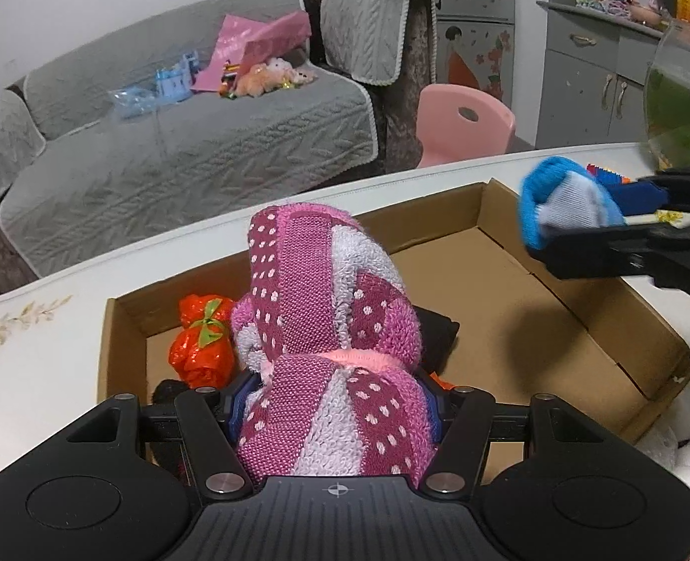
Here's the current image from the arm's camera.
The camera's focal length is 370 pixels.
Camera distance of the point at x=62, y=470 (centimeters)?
about 5.1 cm

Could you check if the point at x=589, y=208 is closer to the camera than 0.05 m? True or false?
false

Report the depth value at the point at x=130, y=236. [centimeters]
about 94.4 cm

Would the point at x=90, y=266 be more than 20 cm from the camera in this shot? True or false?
true

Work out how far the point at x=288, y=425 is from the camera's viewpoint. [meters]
about 0.082 m

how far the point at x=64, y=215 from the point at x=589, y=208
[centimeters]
about 113.8 cm

